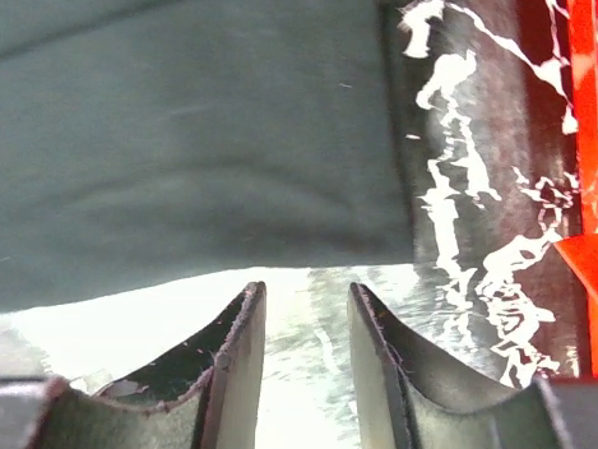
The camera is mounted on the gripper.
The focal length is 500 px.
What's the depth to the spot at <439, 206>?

Around 19.3 centimeters.

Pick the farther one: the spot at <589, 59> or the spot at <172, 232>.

The spot at <172, 232>.

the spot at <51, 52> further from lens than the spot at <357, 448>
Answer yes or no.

No.

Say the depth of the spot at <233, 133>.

Around 19.1 centimeters.

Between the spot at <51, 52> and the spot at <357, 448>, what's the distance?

Around 22.2 centimeters.

